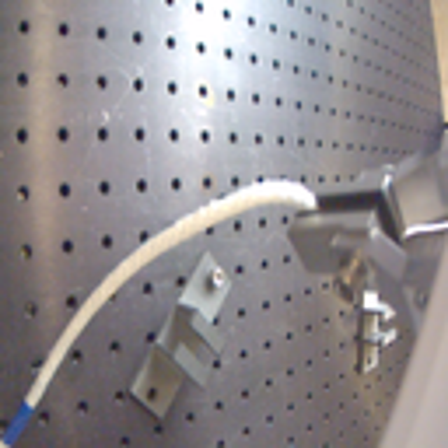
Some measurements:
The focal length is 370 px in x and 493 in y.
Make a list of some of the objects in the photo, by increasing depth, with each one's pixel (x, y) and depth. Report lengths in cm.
- metal bracket: [173, 358], 21.6 cm
- metal bracket: [372, 337], 36.6 cm

